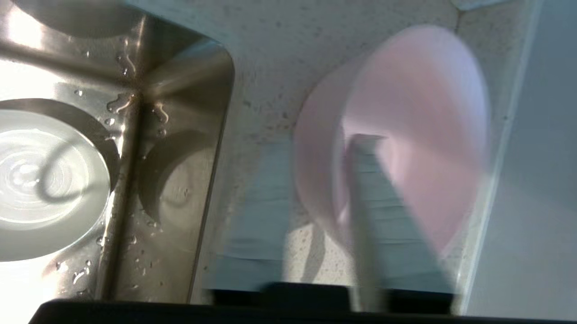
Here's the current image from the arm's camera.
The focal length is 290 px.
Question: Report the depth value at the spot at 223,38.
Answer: 0.152 m.

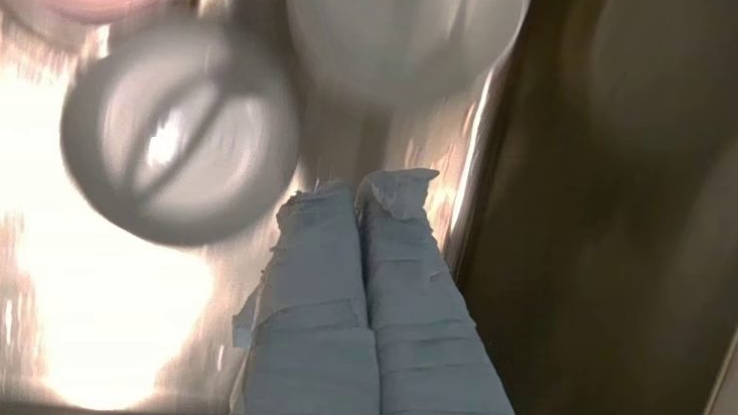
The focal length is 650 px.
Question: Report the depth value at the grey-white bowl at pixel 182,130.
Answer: 0.357 m.

